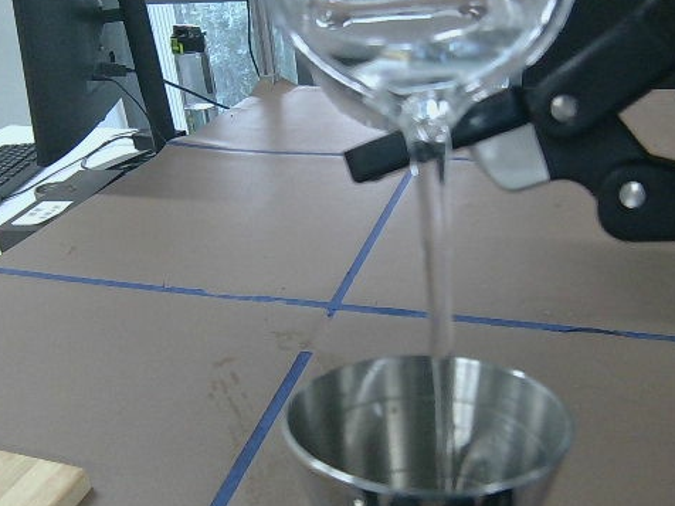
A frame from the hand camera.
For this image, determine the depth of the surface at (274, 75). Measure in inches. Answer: Roughly 53.2 inches from the viewpoint.
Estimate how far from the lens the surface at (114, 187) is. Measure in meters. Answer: Close to 0.916 meters.
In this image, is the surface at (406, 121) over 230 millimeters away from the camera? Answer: Nope.
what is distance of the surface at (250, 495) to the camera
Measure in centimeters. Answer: Roughly 40.9 centimeters from the viewpoint.
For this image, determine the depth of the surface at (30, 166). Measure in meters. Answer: Maybe 1.295 meters.
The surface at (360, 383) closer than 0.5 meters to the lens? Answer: Yep.
